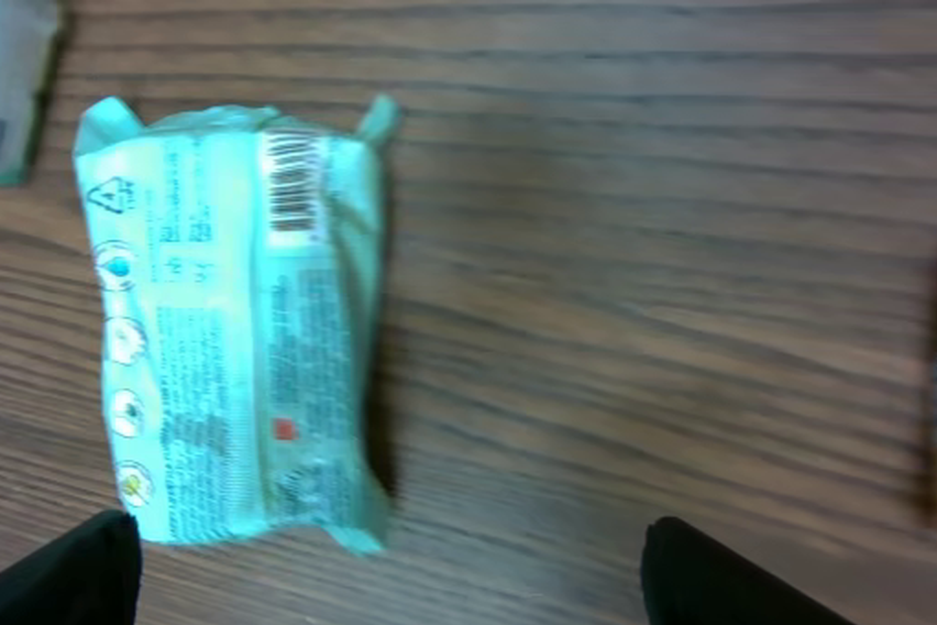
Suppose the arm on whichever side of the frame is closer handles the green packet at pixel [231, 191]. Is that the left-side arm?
yes
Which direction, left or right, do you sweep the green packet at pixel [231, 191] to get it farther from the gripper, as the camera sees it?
left
